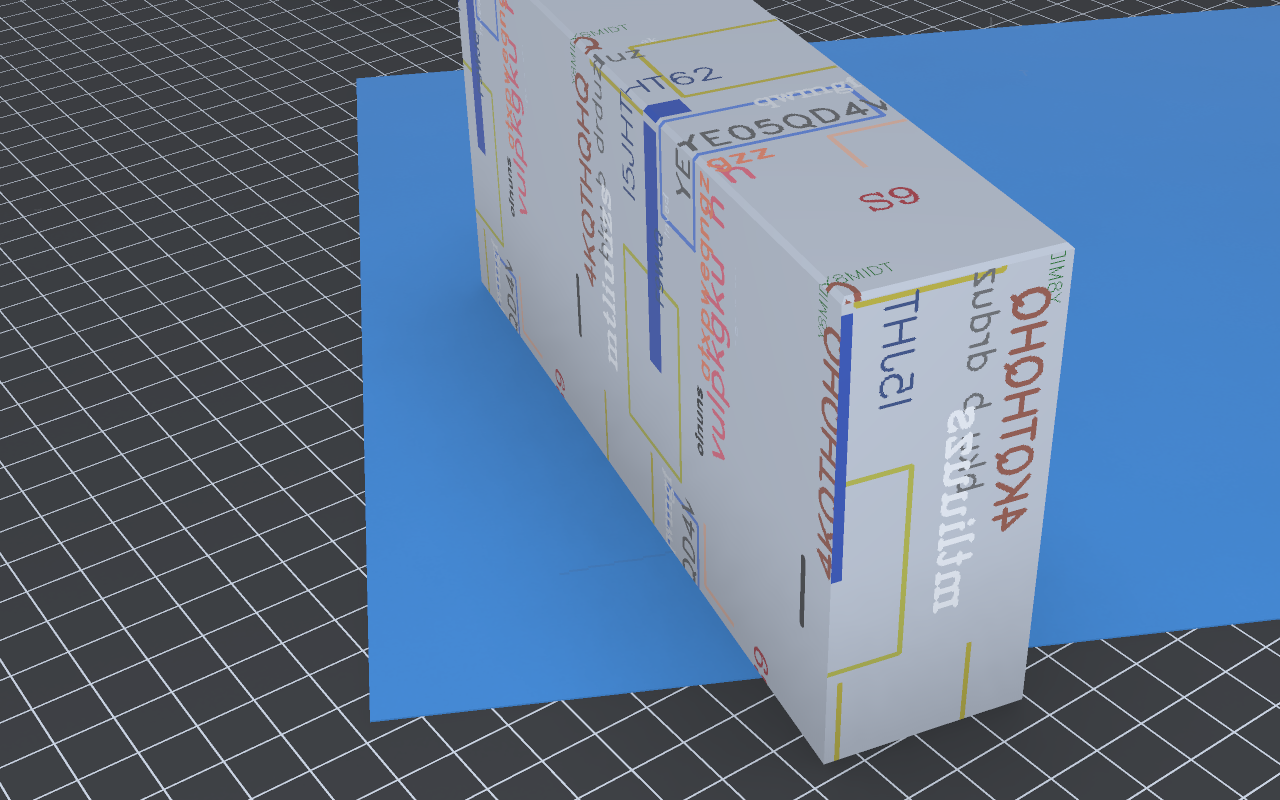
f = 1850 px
point <1115, 685> observed depth	30.5 cm
depth reading for the box at <781, 341>	26.6 cm
deeper object, point <735, 107> vs point <882, 283>	Point <735, 107>
closest between point <829, 160> and point <566, 383>	Point <829, 160>
point <523, 352> depth estimate	39.6 cm
